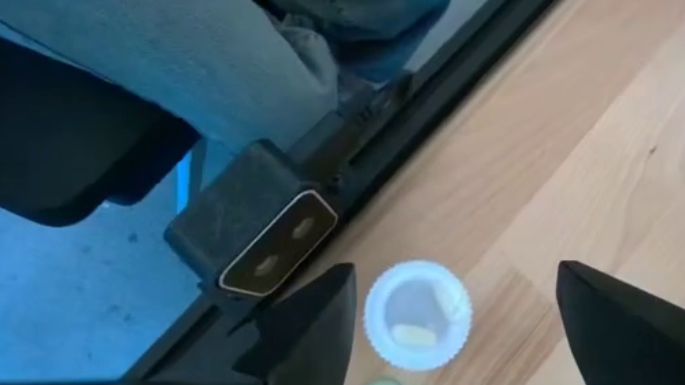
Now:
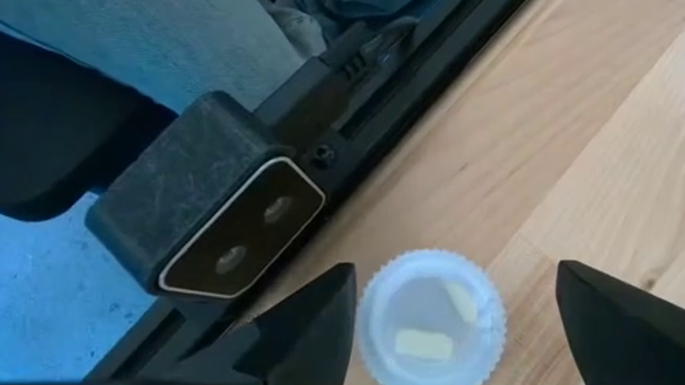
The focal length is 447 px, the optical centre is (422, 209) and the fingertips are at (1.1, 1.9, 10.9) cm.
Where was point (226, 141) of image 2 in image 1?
[270, 178]
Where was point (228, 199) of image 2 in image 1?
[271, 221]
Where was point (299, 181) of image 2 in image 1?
[320, 207]
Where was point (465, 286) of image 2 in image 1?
[446, 289]
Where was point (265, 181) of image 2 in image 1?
[296, 208]
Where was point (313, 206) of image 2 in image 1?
[328, 224]
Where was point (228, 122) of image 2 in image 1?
[270, 163]
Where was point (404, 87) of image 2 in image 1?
[403, 125]
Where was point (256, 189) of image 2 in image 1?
[290, 214]
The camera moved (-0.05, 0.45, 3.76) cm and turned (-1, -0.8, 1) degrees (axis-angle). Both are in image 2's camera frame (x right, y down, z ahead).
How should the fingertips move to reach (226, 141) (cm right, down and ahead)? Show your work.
In image 1: (270, 178)
Lens distortion: small
Without the rotation = (270, 178) rotated by (1, 0.8, -1) degrees = (276, 173)
Shift in x = 276 − 226 = 50 px
Pixels from centre = 276 − 422 = -146 px
Depth = (focal length × move right − pixels from centre × move ahead) / shift = (447 × (-0.05) − (-146) × 3.76) / 50 = (-22.35 − (-548.96)) / 50 = 526.61 / 50 = 10.5 cm
Right of the camera = (x − centre x) × depth / focal length = (226 − 422) × 10.5 / 447 = -4.6 cm
Down from the camera = (y − centre y) × depth / focal length = (141 − 209) × 10.5 / 447 = -1.6 cm
From the fingertips = (right, down, depth) − fingertips = (-4.6, -1.6, 10.5) − (1.1, 1.9, 10.9) = (-5.7, -3.5, -0.4) cm
Between the fingers? no
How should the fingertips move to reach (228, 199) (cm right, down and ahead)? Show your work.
In image 1: (271, 221)
Lens distortion: small
Without the rotation = (271, 221) rotated by (1, 0.8, -1) degrees = (278, 216)
Shift in x = 278 − 228 = 50 px
Pixels from centre = 278 − 422 = -144 px
Depth = (focal length × move right − pixels from centre × move ahead) / shift = (447 × (-0.05) − (-144) × 3.76) / 50 = (-22.35 − (-541.44)) / 50 = 519.09 / 50 = 10.4 cm
Right of the camera = (x − centre x) × depth / focal length = (228 − 422) × 10.4 / 447 = -4.5 cm
Down from the camera = (y − centre y) × depth / focal length = (199 − 209) × 10.4 / 447 = -0.2 cm
From the fingertips = (right, down, depth) − fingertips = (-4.5, -0.2, 10.4) − (1.1, 1.9, 10.9) = (-5.6, -2.1, -0.5) cm
Between the fingers? no
